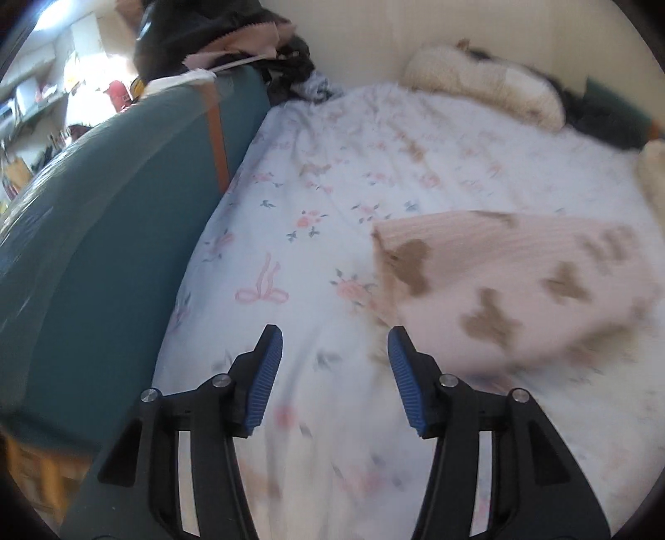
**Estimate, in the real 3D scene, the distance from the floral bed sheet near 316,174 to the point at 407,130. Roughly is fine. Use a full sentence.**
Measured in 3D, the distance from the floral bed sheet near 316,174 to the point at 407,130 is 10 in.

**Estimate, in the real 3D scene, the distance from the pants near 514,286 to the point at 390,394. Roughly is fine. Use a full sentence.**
Measured in 3D, the distance from the pants near 514,286 to the point at 390,394 is 4 in.

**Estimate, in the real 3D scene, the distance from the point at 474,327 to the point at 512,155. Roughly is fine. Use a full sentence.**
Measured in 3D, the distance from the point at 474,327 to the point at 512,155 is 16 in.

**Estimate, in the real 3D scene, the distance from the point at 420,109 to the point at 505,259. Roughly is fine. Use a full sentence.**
Measured in 3D, the distance from the point at 420,109 to the point at 505,259 is 23 in.

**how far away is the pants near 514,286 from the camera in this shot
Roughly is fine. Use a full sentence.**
By my estimate, the pants near 514,286 are 5 in from the camera.

